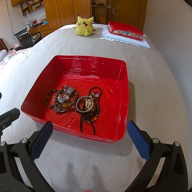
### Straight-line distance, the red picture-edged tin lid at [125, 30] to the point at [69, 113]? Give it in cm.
I'd say 62.8 centimeters.

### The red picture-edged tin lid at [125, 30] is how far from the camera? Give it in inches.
The depth is 19.0 inches.

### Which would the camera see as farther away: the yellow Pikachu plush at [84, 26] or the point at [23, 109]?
The yellow Pikachu plush at [84, 26], I'd say.

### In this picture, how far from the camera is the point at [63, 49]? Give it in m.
About 0.433 meters from the camera.

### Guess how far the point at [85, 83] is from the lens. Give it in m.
The camera is 0.300 meters from the point at [85, 83].

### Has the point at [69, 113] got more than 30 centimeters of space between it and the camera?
No

